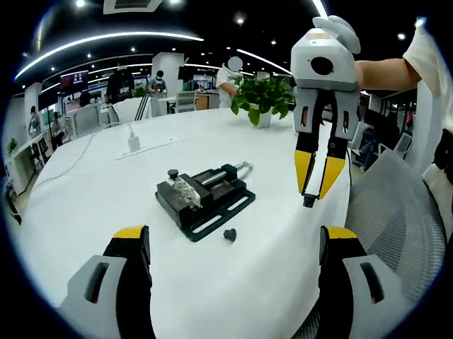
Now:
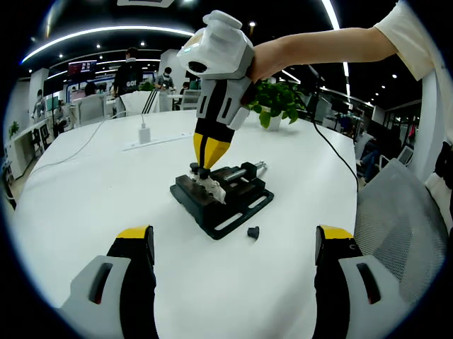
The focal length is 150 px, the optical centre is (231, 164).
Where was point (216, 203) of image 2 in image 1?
[191, 208]
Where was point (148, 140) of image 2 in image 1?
[138, 147]
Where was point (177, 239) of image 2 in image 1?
[159, 241]
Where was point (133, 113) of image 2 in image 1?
[126, 120]
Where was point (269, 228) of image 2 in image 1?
[247, 229]
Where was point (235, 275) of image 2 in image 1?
[209, 276]
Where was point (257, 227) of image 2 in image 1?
[232, 229]
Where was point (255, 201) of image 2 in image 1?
[235, 203]
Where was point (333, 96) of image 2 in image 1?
hidden
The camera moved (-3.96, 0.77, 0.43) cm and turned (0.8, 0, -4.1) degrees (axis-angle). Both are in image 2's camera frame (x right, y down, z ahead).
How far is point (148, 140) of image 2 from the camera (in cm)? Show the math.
In image 1: (138, 147)
Lens distortion: too large to triangulate
Estimated depth ≈ 43.0 cm
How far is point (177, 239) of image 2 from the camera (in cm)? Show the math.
In image 1: (159, 241)
Lens distortion: too large to triangulate
Estimated depth ≈ 16.9 cm
